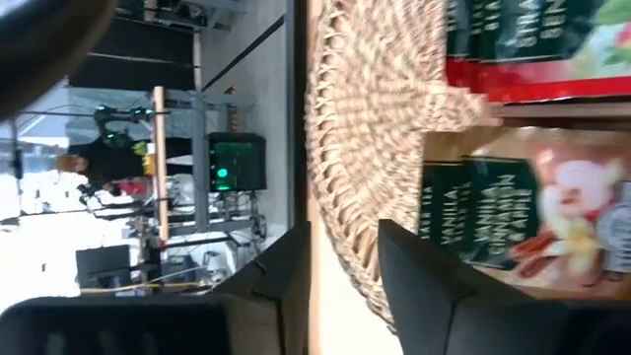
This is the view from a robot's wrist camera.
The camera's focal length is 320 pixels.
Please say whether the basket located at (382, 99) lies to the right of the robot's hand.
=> Yep
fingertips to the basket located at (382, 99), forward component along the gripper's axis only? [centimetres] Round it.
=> Approximately 16 cm
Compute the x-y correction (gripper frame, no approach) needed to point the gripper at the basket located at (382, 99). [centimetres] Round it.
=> 4 cm to the right / 3 cm up
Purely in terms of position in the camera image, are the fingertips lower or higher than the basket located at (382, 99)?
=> Lower
